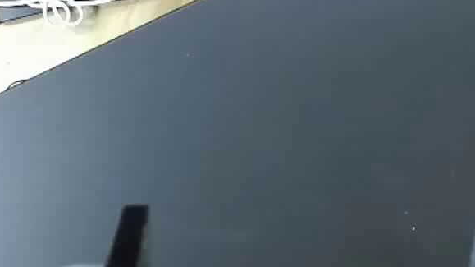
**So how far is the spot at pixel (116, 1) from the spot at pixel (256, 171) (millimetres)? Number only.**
1016

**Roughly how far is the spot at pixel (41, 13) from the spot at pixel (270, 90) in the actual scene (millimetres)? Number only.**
1064

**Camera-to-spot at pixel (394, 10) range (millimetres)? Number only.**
433

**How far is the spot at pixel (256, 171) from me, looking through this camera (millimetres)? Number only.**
434

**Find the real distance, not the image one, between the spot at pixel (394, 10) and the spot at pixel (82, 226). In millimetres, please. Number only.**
270

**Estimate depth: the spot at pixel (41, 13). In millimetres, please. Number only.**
1356

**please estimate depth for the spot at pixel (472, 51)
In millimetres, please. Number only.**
438

